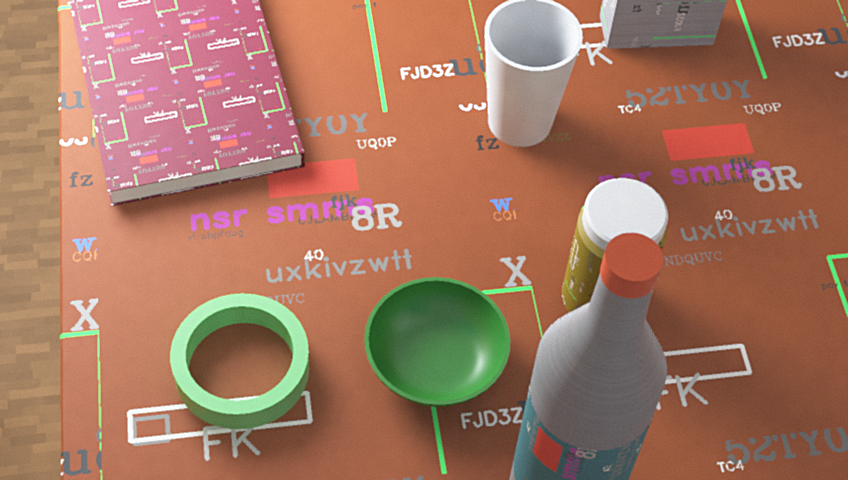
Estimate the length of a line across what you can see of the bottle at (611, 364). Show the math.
Physical span ~ 7.5 cm
Edge pixels: (538, 348), (666, 377)
Span in pixels = sqrt((666 - 538)**2 + (377 - 348)**2) = 131 px
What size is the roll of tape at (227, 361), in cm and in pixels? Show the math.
Physical span ~ 9.6 cm
Edge pixels: (171, 361), (308, 361)
Span in pixels = 308 - 171 = 137 px
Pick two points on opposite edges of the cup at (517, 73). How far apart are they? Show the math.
Physical span ~ 6.3 cm
Edge pixels: (487, 73), (570, 73)
Span in pixels = 570 - 487 = 83 px
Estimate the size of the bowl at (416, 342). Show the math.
Physical span ~ 10.3 cm
Edge pixels: (365, 342), (509, 342)
Span in pixels = 509 - 365 = 144 px
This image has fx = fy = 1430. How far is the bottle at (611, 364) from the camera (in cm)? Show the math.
Depth = focal length * physical span / span in pixels = 1430 * 7.5 / 131 = 81.9 cm
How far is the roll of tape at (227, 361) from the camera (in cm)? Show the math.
Depth = focal length * physical span / span in pixels = 1430 * 9.6 / 137 = 100.2 cm
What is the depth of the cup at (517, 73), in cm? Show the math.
Depth = focal length * physical span / span in pixels = 1430 * 6.3 / 83 = 108.5 cm
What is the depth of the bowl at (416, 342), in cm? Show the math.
Depth = focal length * physical span / span in pixels = 1430 * 10.3 / 144 = 102.3 cm
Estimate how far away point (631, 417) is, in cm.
81.3
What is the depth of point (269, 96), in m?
1.145
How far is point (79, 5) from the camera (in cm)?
119.0
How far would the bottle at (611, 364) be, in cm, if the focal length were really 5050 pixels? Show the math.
Depth = focal length * physical span / span in pixels = 5050 * 7.5 / 131 = 289.1 cm
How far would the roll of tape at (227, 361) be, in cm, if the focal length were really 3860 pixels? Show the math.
Depth = focal length * physical span / span in pixels = 3860 * 9.6 / 137 = 270.5 cm
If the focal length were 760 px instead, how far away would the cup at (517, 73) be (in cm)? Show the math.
Depth = focal length * physical span / span in pixels = 760 * 6.3 / 83 = 57.7 cm
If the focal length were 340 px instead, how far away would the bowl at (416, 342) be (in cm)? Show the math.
Depth = focal length * physical span / span in pixels = 340 * 10.3 / 144 = 24.3 cm
